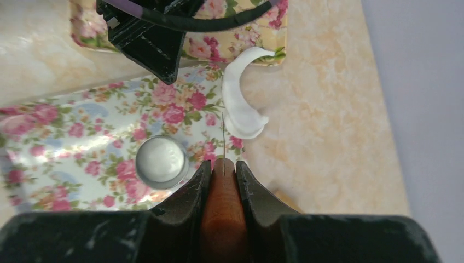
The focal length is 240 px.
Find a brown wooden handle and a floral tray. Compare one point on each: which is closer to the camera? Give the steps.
Brown wooden handle: at (222, 238), depth ≈ 7.4 cm
Floral tray: at (73, 136), depth ≈ 30.3 cm
Comparison: 7.4 < 30.3
Closer: brown wooden handle
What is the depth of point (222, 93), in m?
0.342
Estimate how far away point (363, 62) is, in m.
0.438
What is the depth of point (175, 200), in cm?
8.5
